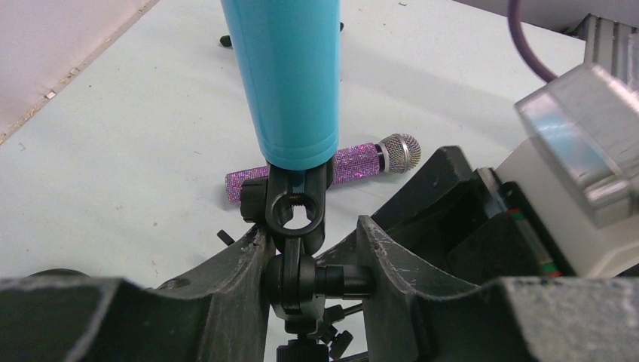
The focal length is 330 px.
> depth from camera for the spot at pixel (x=343, y=292)
A. 5.8 centimeters
B. 10.7 centimeters
B. 10.7 centimeters
> Report the depth value at the spot at pixel (x=510, y=189).
A. 5.0 centimeters
B. 8.6 centimeters
C. 2.9 centimeters
D. 14.6 centimeters
D. 14.6 centimeters
> Less than 20 centimeters between the lens and the spot at pixel (x=210, y=231)?
A. No
B. Yes
A. No
> What is the distance between the camera and the spot at pixel (x=609, y=126)?
A. 9.3 centimeters
B. 5.0 centimeters
C. 17.5 centimeters
A. 9.3 centimeters
> Please estimate how far the spot at pixel (x=402, y=230) lies from the spot at pixel (x=457, y=187).
A. 2.2 centimeters
B. 1.3 centimeters
C. 0.7 centimeters
D. 3.8 centimeters
D. 3.8 centimeters
> Work out which of the spot at pixel (x=402, y=230) and the spot at pixel (x=574, y=37) is closer to the camera.
A. the spot at pixel (x=574, y=37)
B. the spot at pixel (x=402, y=230)
B. the spot at pixel (x=402, y=230)
